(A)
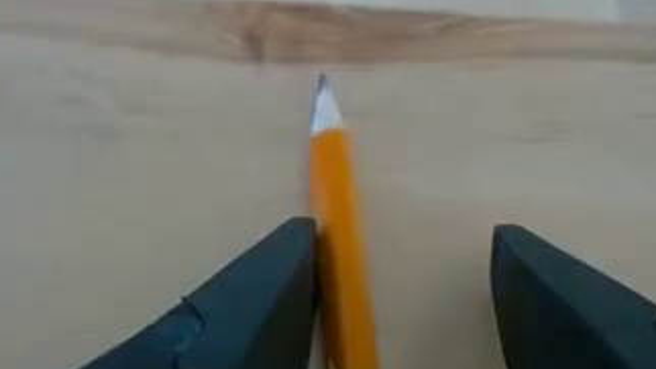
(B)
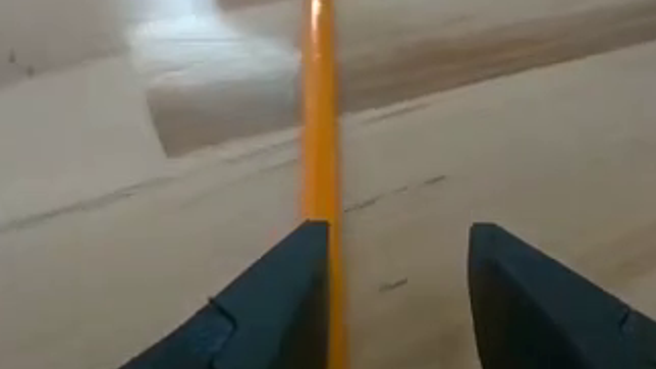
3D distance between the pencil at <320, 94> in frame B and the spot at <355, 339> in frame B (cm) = 5.8
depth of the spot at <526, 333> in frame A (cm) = 7.1
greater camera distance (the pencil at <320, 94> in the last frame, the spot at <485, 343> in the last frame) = pencil at <320, 94> in the last frame
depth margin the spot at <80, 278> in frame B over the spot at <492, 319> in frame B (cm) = 2.4
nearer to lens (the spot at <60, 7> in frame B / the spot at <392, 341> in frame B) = spot at <392, 341> in frame B
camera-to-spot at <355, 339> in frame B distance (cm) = 11.4
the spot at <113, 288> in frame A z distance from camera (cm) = 7.8
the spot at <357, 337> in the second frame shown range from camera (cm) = 11.4
